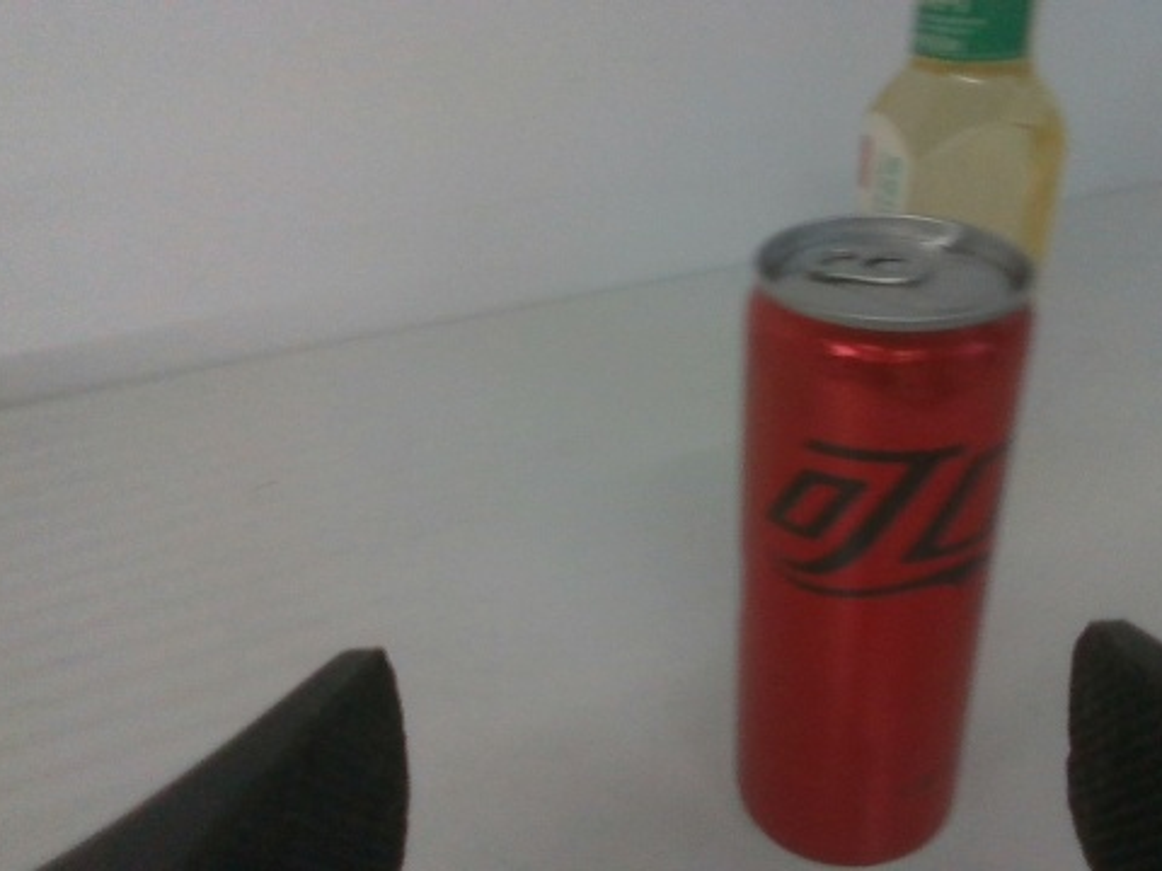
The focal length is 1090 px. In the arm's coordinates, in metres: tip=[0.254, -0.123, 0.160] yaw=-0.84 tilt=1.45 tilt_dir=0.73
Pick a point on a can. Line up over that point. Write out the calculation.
Can: at (882, 533)
Where the gripper would land: below the image
Gap right in the image ~ 0.032 m
Gap up in the image ~ 0.091 m
Image right, in the arm's axes = (cos(yaw), sin(yaw)) = (cos(-0.84), sin(-0.84)) = (0.667, -0.745)
Image up, in the arm's axes = (-sin(yaw), cos(yaw)) = (0.745, 0.667)
Move = gap right * image right + gap up * image up = 0.032 * (0.667, -0.745) + 0.091 * (0.745, 0.667) = (0.089, 0.037) m
New position = tip + move = (0.254, -0.123) + (0.089, 0.037) = (0.343, -0.086) m
Length of the move = sqrt(0.089**2 + 0.037**2) = 0.096 m
Lined up already (within 0.02 m)? 0.096 >= 0.02, so no
